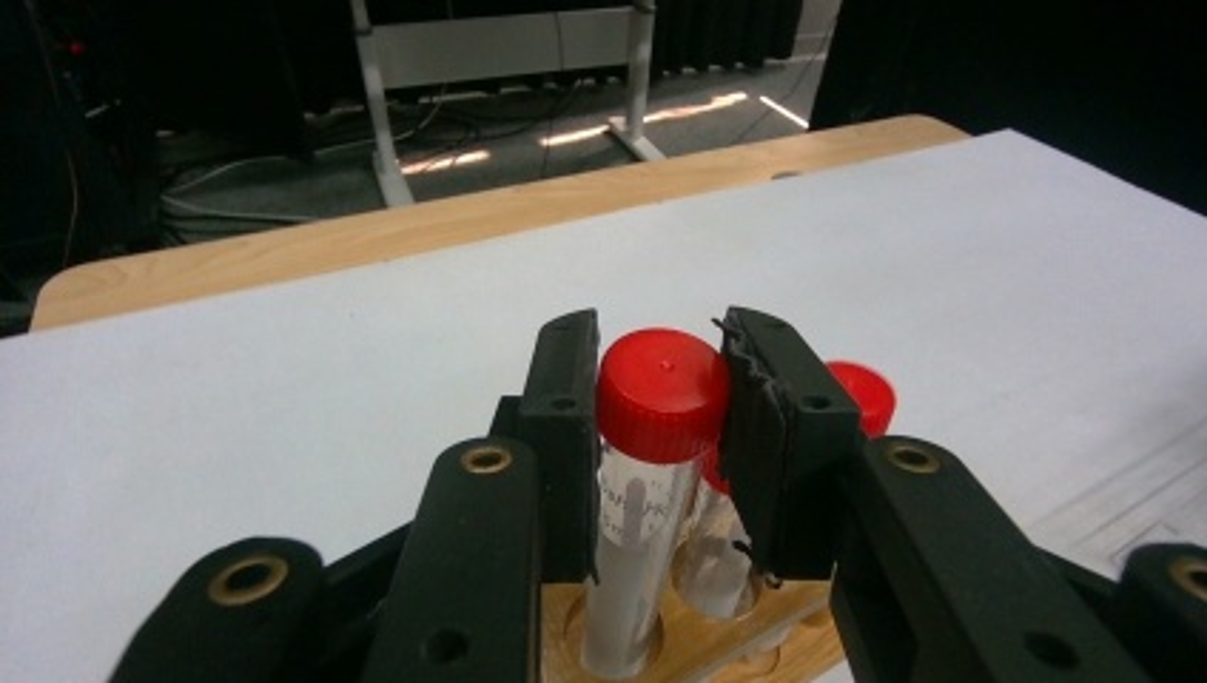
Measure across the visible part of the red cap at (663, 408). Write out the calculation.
Actual size ≈ 2.2 cm
Opposite edges: (663, 331), (663, 462)
Size in pixels = 462 − 331 = 131 px
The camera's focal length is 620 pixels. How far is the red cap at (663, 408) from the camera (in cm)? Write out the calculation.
Distance = focal length × actual size ÷ size in pixels = 620 × 2.2 ÷ 131 = 10.4 cm
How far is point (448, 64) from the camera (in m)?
1.589
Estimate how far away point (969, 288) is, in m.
0.402
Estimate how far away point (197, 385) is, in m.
0.305
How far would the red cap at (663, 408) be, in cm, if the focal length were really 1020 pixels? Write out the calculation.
Distance = focal length × actual size ÷ size in pixels = 1020 × 2.2 ÷ 131 = 17.1 cm
